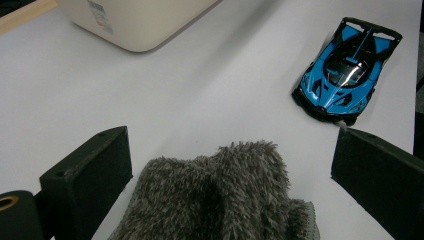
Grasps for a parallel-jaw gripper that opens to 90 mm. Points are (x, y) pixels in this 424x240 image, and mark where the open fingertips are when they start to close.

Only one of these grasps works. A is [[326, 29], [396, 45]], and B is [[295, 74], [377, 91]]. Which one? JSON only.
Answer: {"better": "B", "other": "off_balance"}

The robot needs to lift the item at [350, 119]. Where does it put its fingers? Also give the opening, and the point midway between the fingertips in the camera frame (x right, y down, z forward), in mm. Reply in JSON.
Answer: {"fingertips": [[309, 57], [381, 88]], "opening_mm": 85, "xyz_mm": [153, -56, 251]}

